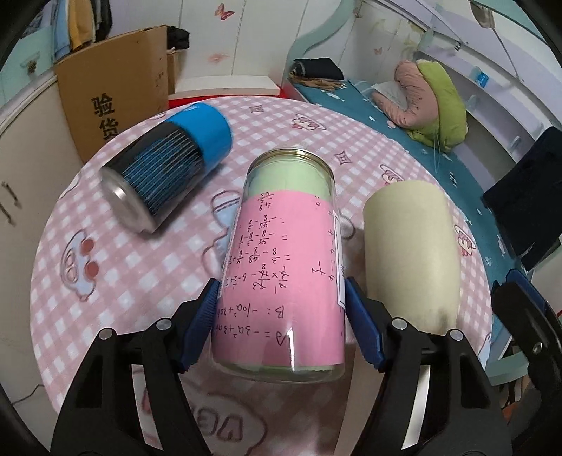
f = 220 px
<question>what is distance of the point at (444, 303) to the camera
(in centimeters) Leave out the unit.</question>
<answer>9.3</answer>
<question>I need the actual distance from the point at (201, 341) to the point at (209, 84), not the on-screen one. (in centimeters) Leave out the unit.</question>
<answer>137.0</answer>
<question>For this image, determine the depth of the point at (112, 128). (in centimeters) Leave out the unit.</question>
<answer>61.2</answer>
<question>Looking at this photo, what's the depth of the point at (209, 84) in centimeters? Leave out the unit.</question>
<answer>103.3</answer>
